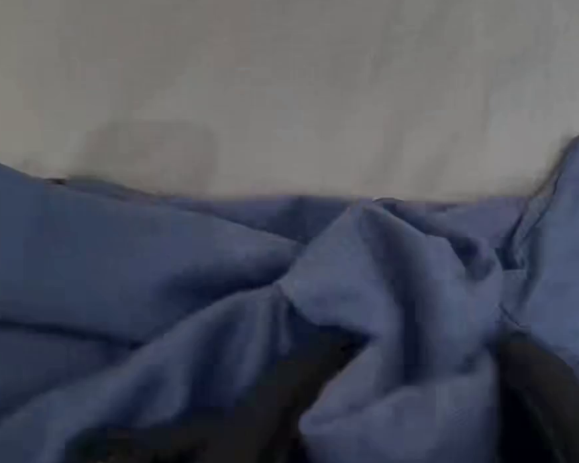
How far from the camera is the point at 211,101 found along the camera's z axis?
0.444ft

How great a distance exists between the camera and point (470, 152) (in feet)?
0.528

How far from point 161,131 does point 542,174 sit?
19.0cm

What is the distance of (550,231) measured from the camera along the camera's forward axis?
0.155 m

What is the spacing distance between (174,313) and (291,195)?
0.191 ft

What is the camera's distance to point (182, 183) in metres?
0.129

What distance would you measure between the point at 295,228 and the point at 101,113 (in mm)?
81

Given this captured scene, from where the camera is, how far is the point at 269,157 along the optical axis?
0.451 ft

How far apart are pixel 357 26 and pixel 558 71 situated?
0.159 meters

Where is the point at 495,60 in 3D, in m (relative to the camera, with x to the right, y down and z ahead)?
(0.116, -0.099, 0.177)

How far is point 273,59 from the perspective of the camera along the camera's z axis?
14.3cm

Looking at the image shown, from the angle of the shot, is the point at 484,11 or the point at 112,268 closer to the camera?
the point at 112,268

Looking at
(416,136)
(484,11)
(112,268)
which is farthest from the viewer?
(484,11)

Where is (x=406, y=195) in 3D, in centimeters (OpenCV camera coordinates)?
(4.7, -1.5, 14.9)

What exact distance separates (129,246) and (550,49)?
277 mm

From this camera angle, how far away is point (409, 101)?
0.157m

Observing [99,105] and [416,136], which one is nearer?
[99,105]

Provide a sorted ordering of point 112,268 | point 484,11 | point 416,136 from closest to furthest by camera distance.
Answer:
point 112,268 < point 416,136 < point 484,11

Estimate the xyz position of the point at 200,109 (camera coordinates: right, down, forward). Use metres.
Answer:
(-0.034, -0.042, 0.134)

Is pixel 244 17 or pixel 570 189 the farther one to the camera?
pixel 570 189

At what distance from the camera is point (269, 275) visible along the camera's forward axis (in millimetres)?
128

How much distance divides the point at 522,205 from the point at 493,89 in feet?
0.227

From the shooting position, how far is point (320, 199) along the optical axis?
0.138 m
